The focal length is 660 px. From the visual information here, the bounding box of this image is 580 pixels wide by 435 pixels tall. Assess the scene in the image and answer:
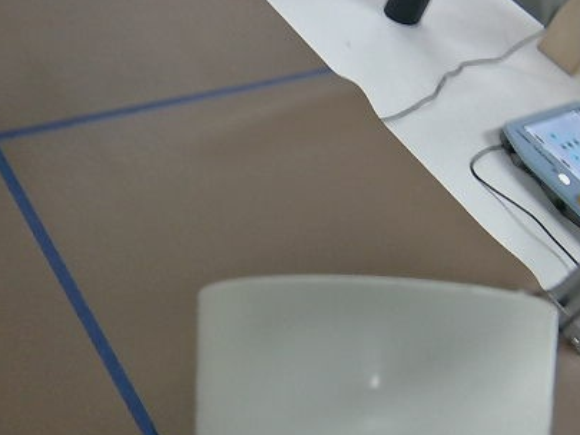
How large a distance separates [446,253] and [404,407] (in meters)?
0.559

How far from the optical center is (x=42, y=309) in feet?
1.588

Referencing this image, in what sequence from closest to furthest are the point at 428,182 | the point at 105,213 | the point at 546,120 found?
the point at 105,213, the point at 428,182, the point at 546,120

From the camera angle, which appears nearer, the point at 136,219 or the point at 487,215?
the point at 136,219

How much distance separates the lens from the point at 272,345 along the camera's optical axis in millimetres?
108

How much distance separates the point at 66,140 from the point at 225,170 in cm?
14.6

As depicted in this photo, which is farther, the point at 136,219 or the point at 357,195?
the point at 357,195

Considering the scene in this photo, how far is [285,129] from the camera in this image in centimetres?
69.9

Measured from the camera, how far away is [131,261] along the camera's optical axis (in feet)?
1.753

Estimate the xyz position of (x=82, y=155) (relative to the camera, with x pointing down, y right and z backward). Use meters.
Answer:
(-0.056, -0.185, -0.594)

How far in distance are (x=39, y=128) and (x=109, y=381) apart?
0.852 ft

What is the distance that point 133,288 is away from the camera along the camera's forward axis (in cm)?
51.9

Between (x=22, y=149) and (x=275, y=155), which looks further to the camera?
(x=275, y=155)

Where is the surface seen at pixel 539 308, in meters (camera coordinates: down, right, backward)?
(0.016, 0.044, -0.115)

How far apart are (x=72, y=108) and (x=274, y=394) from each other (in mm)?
577

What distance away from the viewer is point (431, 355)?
0.335 feet

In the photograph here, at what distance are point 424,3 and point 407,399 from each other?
1.113 m

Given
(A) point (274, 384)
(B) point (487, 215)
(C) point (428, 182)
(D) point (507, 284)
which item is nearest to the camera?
(A) point (274, 384)

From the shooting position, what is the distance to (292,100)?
0.736 m

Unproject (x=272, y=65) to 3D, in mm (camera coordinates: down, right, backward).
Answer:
(-177, -20, -769)

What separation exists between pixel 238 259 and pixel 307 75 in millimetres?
298

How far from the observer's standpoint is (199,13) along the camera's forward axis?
798 mm

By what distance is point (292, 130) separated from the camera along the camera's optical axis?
27.56 inches
